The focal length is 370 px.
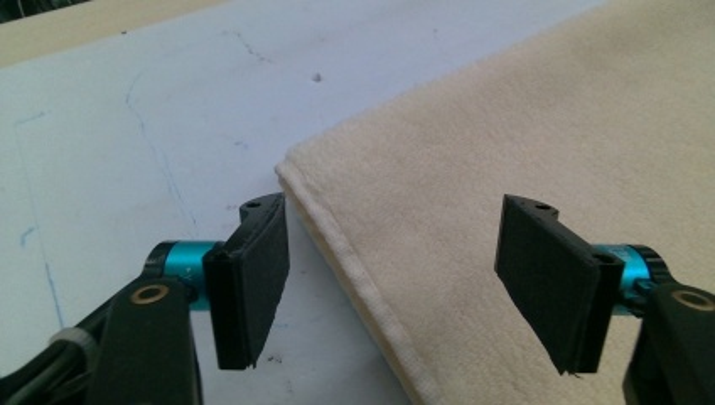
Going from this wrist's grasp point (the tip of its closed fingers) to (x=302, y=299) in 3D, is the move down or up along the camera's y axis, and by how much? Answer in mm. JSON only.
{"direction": "down", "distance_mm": 30}

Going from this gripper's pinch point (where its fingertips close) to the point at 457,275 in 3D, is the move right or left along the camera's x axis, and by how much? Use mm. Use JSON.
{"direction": "right", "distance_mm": 25}

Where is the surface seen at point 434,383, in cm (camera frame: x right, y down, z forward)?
(2.0, 4.9, 9.8)

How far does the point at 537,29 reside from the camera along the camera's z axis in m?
0.23

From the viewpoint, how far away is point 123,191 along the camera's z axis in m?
0.16

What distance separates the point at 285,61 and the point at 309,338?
152 mm

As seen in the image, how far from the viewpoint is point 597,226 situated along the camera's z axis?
0.15 metres

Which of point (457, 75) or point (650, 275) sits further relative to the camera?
point (457, 75)

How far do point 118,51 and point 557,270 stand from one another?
0.24 m

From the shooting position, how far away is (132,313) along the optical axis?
61 millimetres

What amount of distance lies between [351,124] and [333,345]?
0.09 metres

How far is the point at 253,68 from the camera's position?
20.4 centimetres

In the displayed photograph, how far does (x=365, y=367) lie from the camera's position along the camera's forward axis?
0.422 ft

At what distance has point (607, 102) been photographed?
186mm

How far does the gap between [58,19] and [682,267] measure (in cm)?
34.8

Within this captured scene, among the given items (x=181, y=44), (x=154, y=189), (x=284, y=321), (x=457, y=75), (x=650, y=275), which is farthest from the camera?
(x=181, y=44)

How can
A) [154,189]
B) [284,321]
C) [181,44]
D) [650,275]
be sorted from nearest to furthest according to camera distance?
[650,275] < [284,321] < [154,189] < [181,44]

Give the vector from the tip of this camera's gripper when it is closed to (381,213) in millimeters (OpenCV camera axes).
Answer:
(0, -3, 28)

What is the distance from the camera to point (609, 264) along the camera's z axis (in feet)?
0.22

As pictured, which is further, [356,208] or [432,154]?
[432,154]

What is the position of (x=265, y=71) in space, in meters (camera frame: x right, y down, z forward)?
(-0.051, -0.073, 0.204)

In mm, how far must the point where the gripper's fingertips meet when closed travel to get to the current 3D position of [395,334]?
41

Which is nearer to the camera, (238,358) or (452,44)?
(238,358)

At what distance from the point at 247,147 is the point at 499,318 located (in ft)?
0.43

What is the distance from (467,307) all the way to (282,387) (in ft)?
0.22

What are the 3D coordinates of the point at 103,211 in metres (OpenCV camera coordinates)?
(-0.109, 0.004, 0.156)

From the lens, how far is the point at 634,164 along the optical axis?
0.17 m
